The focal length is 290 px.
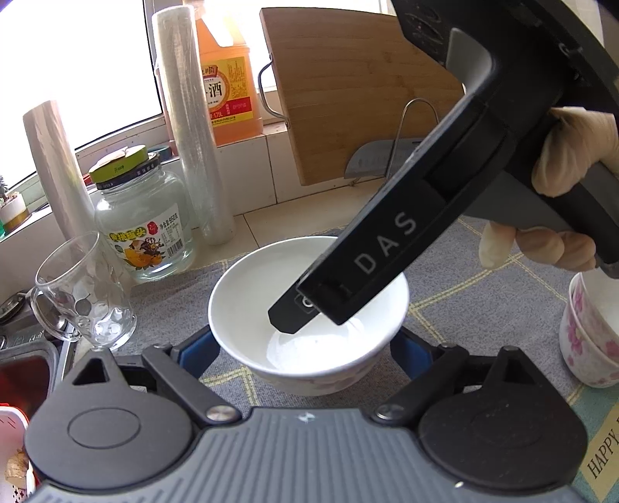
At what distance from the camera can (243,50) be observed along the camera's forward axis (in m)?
0.31

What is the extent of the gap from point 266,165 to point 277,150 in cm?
2.7

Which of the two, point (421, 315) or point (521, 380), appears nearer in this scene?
point (521, 380)

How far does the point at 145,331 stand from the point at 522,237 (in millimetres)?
299

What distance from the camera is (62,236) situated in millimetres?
263

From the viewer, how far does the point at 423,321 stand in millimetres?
223

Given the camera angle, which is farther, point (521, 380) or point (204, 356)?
point (204, 356)

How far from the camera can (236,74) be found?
320 mm

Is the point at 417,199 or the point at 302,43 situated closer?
the point at 417,199

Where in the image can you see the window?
[77,70]

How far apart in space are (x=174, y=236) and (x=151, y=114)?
28.8cm

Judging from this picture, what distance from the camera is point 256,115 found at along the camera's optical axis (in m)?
0.36

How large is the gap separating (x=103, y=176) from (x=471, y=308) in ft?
1.22

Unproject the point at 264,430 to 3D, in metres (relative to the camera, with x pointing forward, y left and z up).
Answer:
(0.054, 0.009, -0.037)

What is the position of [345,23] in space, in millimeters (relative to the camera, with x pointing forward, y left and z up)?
(302, -54, 329)

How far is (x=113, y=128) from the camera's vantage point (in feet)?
1.28

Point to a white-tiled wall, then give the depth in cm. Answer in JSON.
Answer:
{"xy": [263, 170], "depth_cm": 40.1}

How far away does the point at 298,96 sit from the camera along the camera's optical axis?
0.31 meters

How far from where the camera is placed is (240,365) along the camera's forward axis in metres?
0.21
